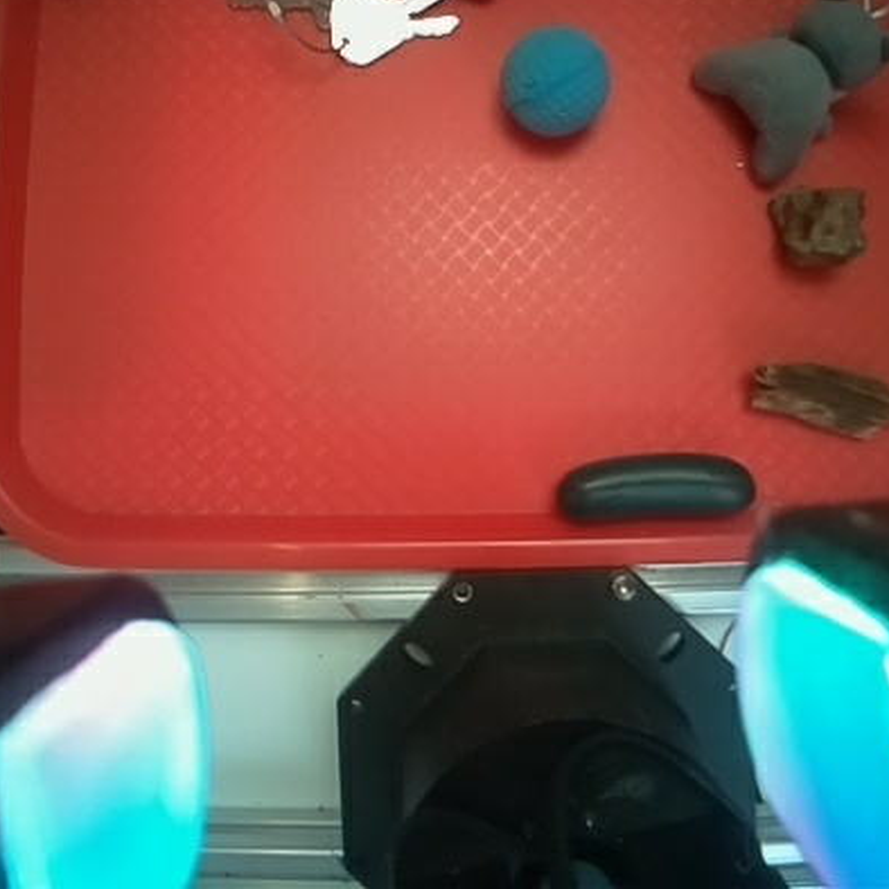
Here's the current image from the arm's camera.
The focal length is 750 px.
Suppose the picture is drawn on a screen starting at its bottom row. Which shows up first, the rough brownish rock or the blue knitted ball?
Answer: the rough brownish rock
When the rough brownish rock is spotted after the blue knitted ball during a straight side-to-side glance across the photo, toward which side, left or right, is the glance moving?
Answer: right
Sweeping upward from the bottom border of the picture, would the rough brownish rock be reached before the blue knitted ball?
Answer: yes
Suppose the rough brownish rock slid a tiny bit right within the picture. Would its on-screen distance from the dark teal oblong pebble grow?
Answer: yes
